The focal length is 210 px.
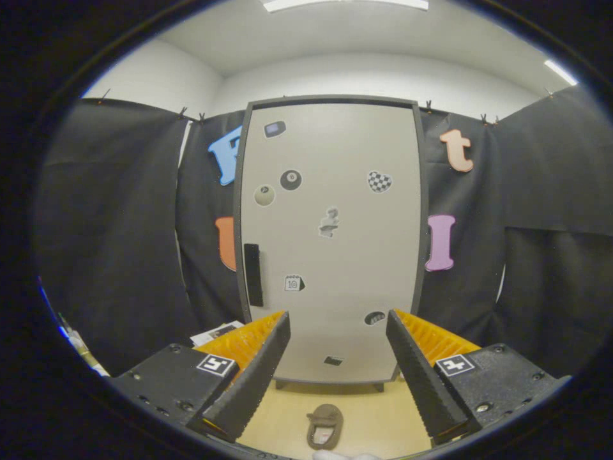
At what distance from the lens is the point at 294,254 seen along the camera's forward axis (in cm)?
39.9

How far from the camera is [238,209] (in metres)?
0.405

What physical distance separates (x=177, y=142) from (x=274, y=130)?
0.967 metres

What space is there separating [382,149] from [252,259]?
0.363m

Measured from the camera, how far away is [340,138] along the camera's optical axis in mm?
373

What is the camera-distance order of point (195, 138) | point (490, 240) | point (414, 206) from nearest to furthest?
1. point (414, 206)
2. point (490, 240)
3. point (195, 138)

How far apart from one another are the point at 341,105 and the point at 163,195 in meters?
1.018

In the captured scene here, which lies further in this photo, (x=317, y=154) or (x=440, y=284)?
(x=440, y=284)

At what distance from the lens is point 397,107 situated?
351mm

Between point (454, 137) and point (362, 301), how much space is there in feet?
3.689

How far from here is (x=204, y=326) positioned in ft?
3.323

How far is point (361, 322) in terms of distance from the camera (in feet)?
1.290

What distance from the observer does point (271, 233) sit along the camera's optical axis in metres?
0.401

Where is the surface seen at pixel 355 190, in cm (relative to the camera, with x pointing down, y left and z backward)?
(-8.6, -9.2, -37.5)

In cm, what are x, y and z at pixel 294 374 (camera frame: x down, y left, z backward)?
(45.7, 5.2, -43.4)

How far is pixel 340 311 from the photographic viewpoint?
1.302ft

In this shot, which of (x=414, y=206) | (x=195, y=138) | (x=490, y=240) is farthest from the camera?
(x=195, y=138)

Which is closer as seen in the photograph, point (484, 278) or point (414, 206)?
point (414, 206)

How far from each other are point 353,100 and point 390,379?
83.1 cm

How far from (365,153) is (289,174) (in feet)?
0.516

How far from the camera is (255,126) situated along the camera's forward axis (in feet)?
1.290

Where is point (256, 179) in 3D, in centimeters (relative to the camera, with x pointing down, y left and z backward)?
(-11.7, 10.4, -39.8)
